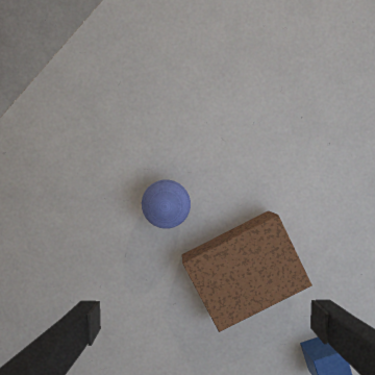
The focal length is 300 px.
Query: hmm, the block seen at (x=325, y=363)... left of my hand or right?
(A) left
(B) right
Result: B
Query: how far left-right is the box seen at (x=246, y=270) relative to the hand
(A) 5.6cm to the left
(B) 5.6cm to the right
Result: B
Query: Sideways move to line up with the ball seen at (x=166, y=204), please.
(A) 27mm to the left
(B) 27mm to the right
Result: A
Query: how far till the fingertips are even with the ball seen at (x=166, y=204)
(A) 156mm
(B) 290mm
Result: A
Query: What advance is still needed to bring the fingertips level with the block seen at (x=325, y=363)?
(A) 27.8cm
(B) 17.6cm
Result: B
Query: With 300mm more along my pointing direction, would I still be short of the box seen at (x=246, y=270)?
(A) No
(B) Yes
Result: A
